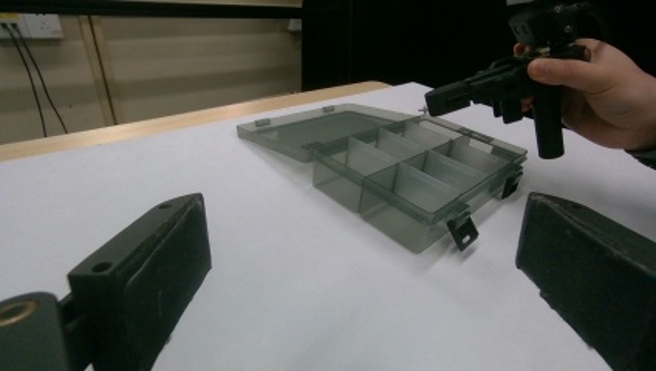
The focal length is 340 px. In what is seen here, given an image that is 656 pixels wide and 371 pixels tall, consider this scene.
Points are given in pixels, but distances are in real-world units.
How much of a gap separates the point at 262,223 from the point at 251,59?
1.674m

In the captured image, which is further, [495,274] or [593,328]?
[495,274]

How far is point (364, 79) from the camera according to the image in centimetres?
155.4

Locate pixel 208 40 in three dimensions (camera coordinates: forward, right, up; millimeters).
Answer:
(1542, -554, 671)

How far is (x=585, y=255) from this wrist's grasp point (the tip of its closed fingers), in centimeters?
6.3

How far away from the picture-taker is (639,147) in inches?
12.09

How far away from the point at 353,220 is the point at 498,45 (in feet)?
3.290

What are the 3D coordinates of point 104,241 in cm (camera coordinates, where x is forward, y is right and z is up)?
(23.9, -16.0, -4.0)

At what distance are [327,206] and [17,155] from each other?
0.344 meters

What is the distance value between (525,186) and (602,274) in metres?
0.350

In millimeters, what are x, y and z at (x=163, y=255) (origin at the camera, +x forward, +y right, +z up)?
(71, -35, -15)

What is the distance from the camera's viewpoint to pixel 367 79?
153.8cm

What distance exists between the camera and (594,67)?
11.04 inches

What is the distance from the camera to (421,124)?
42.1 centimetres

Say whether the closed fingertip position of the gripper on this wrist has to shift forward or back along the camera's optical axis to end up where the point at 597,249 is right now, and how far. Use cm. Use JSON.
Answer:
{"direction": "back", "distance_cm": 4.8}

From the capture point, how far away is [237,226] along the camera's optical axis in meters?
0.267

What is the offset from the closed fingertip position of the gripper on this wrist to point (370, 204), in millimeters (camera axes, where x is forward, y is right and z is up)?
(167, 26, -8)

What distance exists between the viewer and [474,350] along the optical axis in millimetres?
195

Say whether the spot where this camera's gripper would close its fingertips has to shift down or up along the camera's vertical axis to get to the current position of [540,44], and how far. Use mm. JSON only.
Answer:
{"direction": "up", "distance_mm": 139}

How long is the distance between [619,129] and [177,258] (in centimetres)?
38.2

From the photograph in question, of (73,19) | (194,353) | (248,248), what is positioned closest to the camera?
(194,353)

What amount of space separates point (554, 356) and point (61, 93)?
1.547m

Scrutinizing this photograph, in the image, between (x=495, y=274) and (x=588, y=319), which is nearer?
(x=588, y=319)

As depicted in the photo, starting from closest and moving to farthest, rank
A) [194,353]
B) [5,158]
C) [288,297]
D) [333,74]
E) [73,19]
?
[194,353], [288,297], [5,158], [73,19], [333,74]

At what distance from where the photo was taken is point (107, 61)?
50.14 inches

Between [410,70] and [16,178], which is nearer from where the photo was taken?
[16,178]

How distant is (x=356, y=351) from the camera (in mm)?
187
